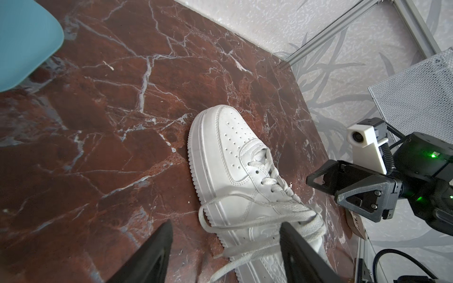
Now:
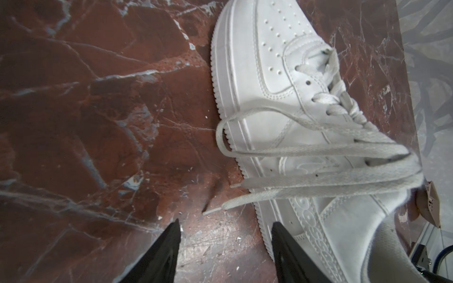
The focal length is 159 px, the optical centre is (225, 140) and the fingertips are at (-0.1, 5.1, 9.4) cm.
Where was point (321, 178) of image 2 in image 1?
[277, 239]
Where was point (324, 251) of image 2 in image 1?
out of view
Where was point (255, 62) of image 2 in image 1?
[222, 161]
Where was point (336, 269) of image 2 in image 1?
out of view
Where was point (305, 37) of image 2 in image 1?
[250, 142]
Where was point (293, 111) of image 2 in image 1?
[251, 192]
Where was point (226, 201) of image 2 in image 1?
[213, 274]
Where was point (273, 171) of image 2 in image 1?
[245, 238]
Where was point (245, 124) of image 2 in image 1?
[220, 205]
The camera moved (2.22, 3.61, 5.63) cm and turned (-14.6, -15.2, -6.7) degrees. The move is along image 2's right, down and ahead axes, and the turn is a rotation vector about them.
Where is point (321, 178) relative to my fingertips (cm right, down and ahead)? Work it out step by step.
Match in image 1: (277, 239)
Lens distortion: small, but non-square pixels can throw off triangulation
Depth by eye ≈ 10.5 cm
Right of the camera ≈ 6.4 cm
Down from the camera ≈ 2.3 cm
From the fingertips = (right, down, depth) − fingertips = (6.4, 2.3, 10.5) − (-0.1, 5.1, 9.4) = (6.5, -2.8, 1.1) cm
Would the fingertips close on that exact spot? no
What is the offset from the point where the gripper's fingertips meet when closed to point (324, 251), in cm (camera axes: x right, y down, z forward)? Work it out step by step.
Match in image 1: out of view, so can't triangulate
Depth by eye ≈ 11.1 cm
Right of the camera ≈ 6.9 cm
Down from the camera ≈ 7.2 cm
From the fingertips = (right, down, depth) − fingertips = (6.9, 7.2, 11.1) − (-0.1, 5.1, 9.4) = (7.0, 2.1, 1.7) cm
Would the fingertips close on that exact spot? no
